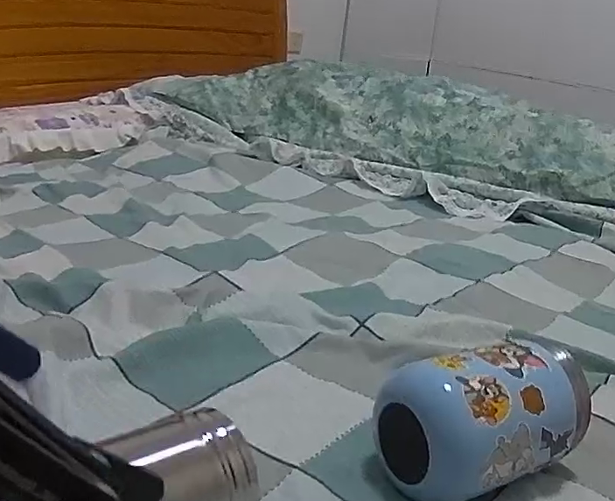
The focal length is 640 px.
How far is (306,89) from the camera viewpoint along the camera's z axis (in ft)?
4.820

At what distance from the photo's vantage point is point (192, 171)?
3.708 feet

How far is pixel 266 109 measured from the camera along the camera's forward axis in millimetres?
1481

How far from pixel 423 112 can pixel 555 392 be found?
41.75 inches

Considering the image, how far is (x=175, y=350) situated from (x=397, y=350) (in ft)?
0.583

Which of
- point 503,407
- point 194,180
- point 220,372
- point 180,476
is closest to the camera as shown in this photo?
point 180,476

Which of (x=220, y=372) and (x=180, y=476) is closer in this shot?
(x=180, y=476)

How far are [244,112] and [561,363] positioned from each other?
1234 millimetres

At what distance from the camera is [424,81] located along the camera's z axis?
1441 millimetres

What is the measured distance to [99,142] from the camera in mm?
1342

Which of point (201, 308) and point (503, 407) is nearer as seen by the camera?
point (503, 407)

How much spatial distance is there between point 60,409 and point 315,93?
45.99 inches

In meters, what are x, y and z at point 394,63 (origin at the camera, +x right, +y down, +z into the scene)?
(0.335, -0.773, 2.585)

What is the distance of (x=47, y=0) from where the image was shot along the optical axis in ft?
5.323

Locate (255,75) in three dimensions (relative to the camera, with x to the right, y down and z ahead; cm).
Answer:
(-14.1, -45.6, 165.3)

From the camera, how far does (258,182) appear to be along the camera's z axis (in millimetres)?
1104

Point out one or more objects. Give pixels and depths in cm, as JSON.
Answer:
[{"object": "blue cartoon cup", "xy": [482, 423], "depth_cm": 31.7}, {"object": "wooden headboard", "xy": [23, 7], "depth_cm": 157.1}, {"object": "steel cup", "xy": [198, 471], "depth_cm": 29.0}, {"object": "rumpled green quilt", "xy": [600, 156], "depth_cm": 102.4}]

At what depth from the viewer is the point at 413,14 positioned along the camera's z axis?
2.490 metres
